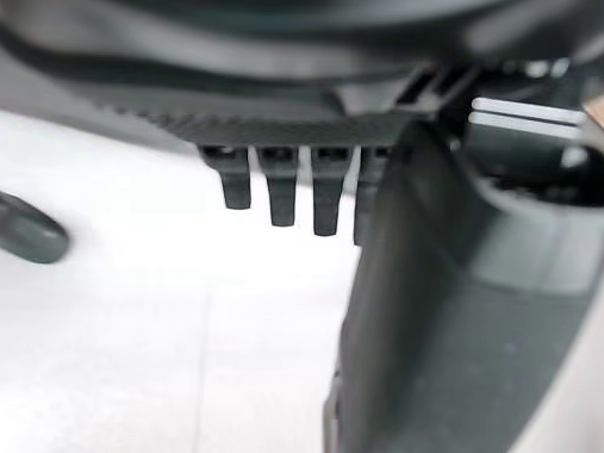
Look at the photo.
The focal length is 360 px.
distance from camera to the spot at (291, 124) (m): 0.085
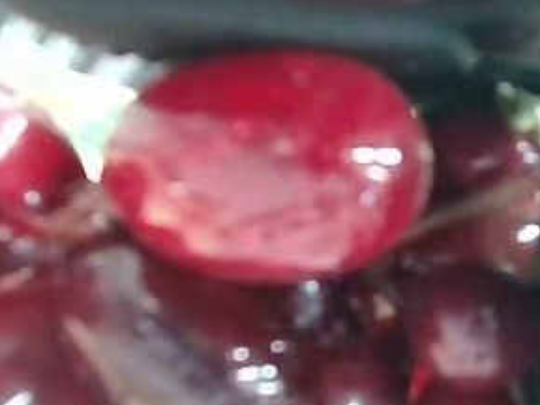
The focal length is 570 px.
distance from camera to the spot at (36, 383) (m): 0.071
